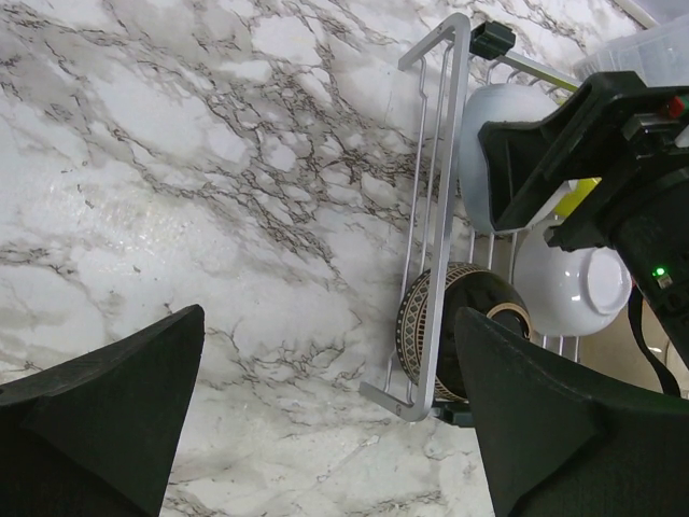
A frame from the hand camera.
From where this photo was taken, how far away is pixel (439,281)?
Answer: 289 mm.
Say the depth of pixel (37,195).
Answer: 279 mm.
Camera-to-pixel (99,301) range?
Answer: 293 mm.
